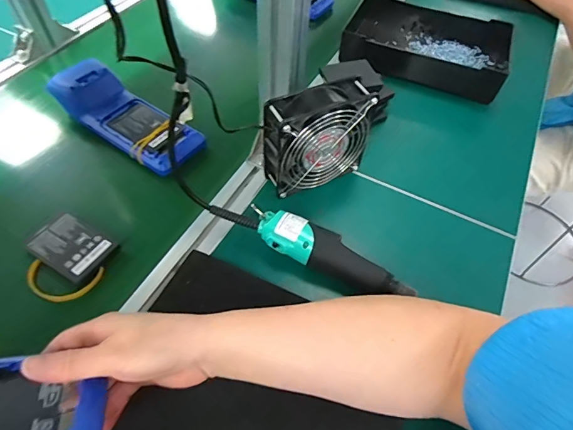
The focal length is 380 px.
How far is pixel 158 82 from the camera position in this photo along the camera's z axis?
2.439 feet

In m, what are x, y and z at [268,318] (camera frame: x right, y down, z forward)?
(-0.014, 0.080, 0.290)

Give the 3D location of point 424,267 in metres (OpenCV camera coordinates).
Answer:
(0.171, 0.065, 0.466)

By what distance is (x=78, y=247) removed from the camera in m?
0.407

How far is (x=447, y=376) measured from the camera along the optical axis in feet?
0.937

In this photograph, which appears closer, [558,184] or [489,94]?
[489,94]

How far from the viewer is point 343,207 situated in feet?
1.613

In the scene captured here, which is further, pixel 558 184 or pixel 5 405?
pixel 558 184

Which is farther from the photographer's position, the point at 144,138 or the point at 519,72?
the point at 519,72

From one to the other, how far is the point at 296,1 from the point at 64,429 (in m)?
0.397

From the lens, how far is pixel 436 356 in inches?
11.23

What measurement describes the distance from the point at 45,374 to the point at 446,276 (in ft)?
1.344

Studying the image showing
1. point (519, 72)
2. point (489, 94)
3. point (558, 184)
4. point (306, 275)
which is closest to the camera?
point (306, 275)

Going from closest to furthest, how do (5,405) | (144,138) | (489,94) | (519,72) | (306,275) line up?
(5,405)
(306,275)
(144,138)
(489,94)
(519,72)

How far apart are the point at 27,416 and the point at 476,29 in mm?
779

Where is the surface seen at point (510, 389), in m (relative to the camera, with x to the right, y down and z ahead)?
(0.137, 0.106, 0.230)

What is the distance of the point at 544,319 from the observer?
25.4 cm

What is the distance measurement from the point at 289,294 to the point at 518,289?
1091 millimetres

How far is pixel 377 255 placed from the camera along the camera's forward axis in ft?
1.575

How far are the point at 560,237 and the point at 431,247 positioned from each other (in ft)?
3.740

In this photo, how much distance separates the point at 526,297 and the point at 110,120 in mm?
1241

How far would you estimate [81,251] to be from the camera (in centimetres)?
40.4

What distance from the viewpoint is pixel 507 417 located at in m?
0.221
